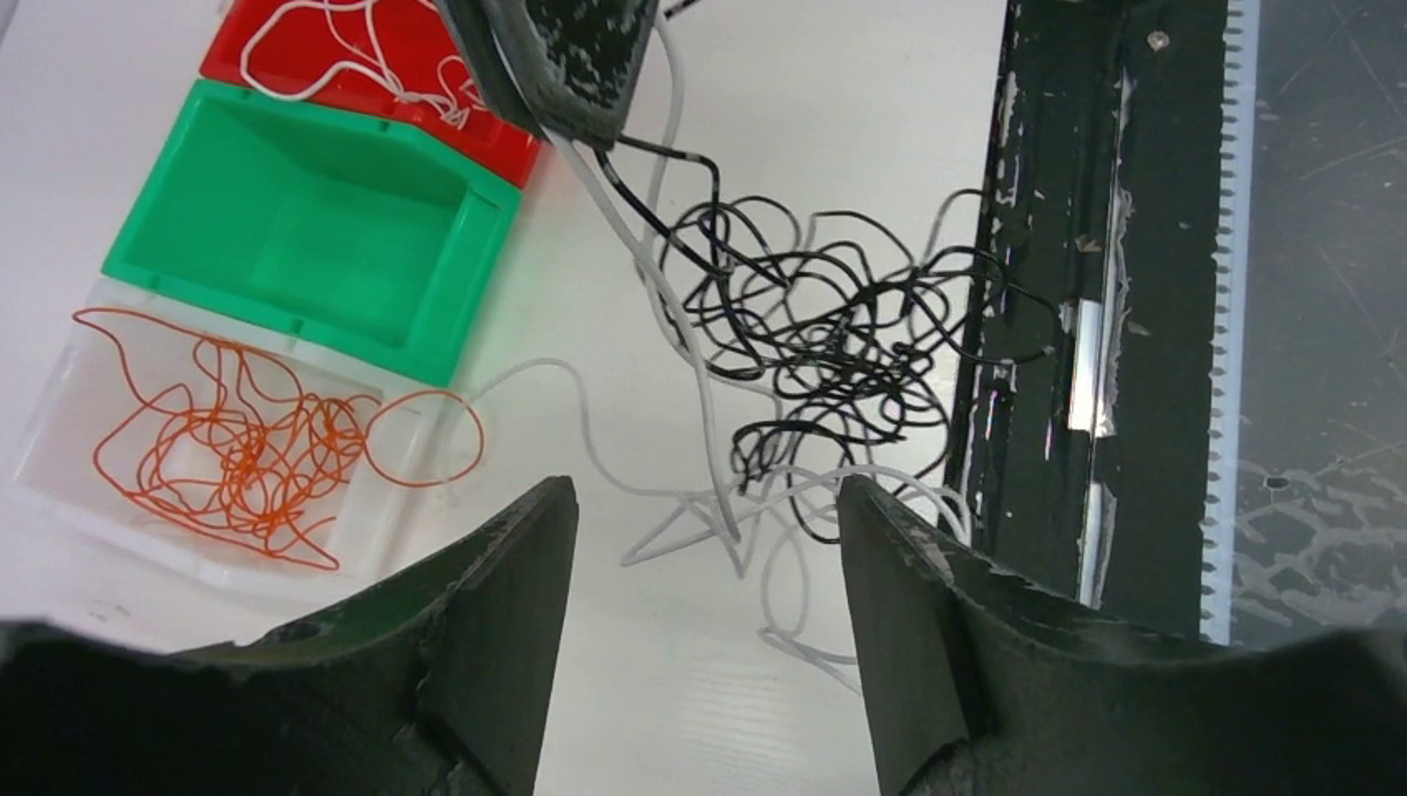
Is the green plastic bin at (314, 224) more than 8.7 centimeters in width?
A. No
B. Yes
B
